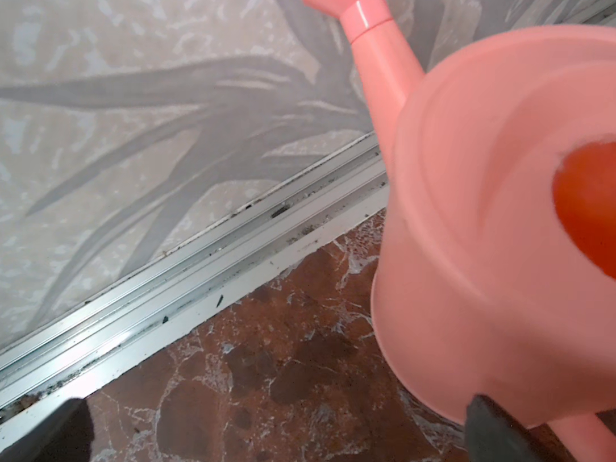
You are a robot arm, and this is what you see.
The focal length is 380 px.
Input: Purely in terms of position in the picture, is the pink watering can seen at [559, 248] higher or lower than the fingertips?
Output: Higher.
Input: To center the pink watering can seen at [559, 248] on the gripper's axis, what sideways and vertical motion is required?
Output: Right 61 millimetres, up 42 millimetres.
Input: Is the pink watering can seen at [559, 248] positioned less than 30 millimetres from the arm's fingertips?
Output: No.
